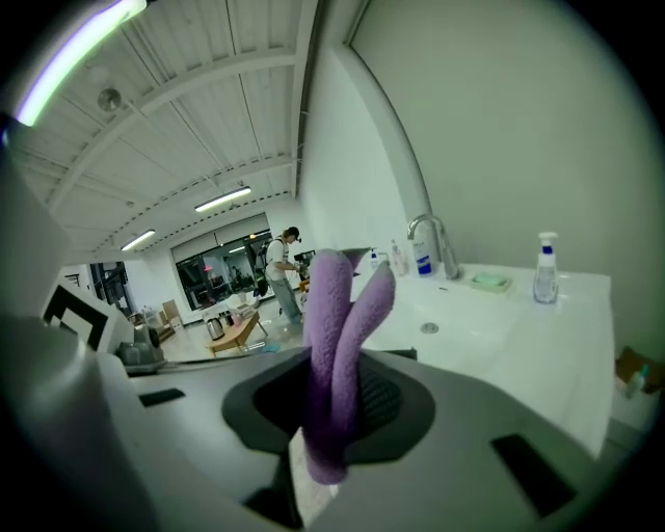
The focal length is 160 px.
**Question:** Please determine whether point (407, 134) is closer to the camera than point (228, 177). Answer yes or no.
**Answer:** yes

**Question:** How far is point (231, 293) from where the picture was taken? (in meters) Round it. Tell me briefly.
**Answer:** Around 3.9 m.

**Question:** Which is closer: point (297, 333), point (436, 182)? Tell me briefly.
**Answer:** Point (436, 182), it seems.

**Question:** Is distance camera to point (230, 316) smaller than 3 m? Answer yes or no.
**Answer:** yes

